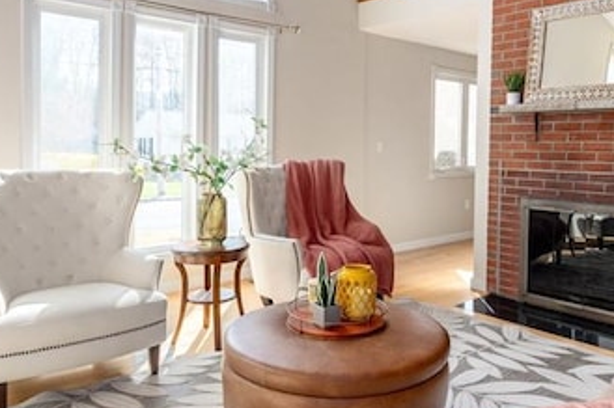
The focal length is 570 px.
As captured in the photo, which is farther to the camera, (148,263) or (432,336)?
(148,263)

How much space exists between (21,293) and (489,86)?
129 inches

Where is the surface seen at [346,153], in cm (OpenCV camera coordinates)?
(38, -49, 533)

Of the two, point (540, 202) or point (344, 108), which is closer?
point (540, 202)

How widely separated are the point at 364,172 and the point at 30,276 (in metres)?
3.38

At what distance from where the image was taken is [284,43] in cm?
476

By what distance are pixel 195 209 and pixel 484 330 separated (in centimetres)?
232

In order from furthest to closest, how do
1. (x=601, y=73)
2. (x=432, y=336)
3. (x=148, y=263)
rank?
(x=601, y=73) → (x=148, y=263) → (x=432, y=336)

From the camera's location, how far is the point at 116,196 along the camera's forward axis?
3054 mm

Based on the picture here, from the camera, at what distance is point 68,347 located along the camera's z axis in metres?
2.44

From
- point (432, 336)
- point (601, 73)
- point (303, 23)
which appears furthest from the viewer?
point (303, 23)

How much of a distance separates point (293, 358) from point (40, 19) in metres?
2.92

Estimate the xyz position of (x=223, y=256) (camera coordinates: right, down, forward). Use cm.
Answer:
(-45, 27, 312)

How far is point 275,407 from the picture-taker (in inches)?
71.2

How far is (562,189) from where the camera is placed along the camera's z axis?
149 inches

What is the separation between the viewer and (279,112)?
478cm

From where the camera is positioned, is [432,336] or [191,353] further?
[191,353]

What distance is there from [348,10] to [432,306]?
2.87m

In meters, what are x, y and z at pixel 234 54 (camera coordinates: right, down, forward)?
(-0.58, -1.21, 4.54)

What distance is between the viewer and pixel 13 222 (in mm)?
2792

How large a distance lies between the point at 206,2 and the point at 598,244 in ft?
10.7

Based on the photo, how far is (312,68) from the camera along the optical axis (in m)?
4.98

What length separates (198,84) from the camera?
4.31 metres
